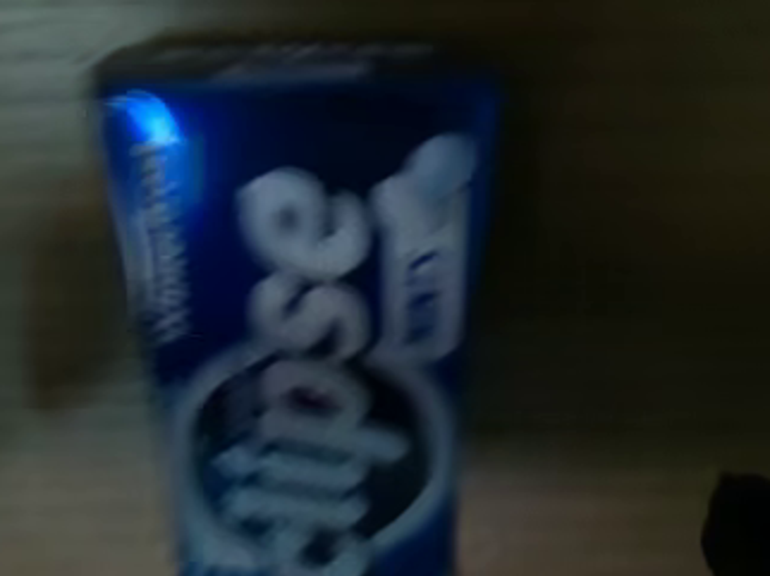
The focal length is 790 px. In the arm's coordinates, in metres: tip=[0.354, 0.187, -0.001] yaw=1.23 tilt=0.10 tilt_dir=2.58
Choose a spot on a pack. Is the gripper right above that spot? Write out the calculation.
Pack: at (304, 347)
Going straight down, the gripper lands at: (354, 474)
Error right in the picture ≈ -0.006 m
Error up in the picture ≈ 0.025 m
Picture right, in the arm's axes = (cos(yaw), sin(yaw)) = (cos(1.23), sin(1.23)) = (0.334, 0.942)
Picture up, in the arm's axes = (-sin(yaw), cos(yaw)) = (-0.942, 0.334)
Move = error right × picture right + error up × picture up = -0.006 × (0.334, 0.942) + 0.025 × (-0.942, 0.334) = (-0.026, 0.003) m
New position = tip + move = (0.354, 0.187) + (-0.026, 0.003) = (0.328, 0.190) m
Distance to move = √((-0.026)² + 0.003²) = 0.026 m
Lined up (within 0.02 m)? 0.026 ≥ 0.02, so no
